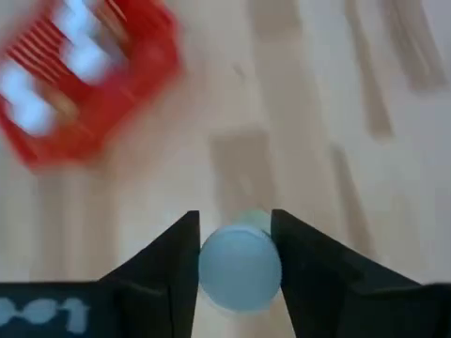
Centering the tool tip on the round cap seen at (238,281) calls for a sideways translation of 0.002 metres to the left.
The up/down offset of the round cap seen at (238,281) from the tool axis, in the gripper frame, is 0.006 metres down.
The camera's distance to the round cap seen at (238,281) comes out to 0.090 metres.
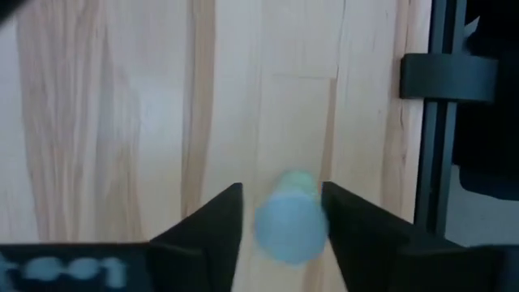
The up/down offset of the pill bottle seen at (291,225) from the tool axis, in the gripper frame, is 0.001 metres down.
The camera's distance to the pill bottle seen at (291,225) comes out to 0.092 metres.
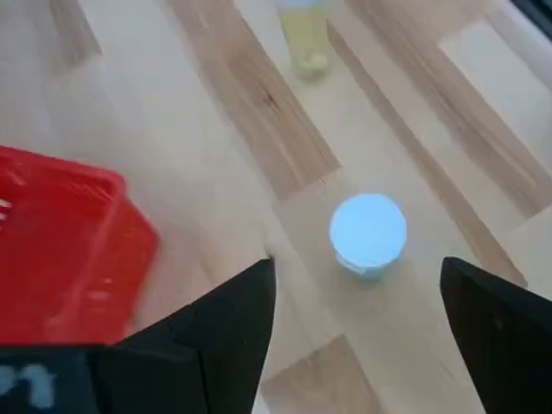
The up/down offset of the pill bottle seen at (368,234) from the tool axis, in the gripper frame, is 0.005 metres up.
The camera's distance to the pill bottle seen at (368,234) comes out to 0.126 metres.
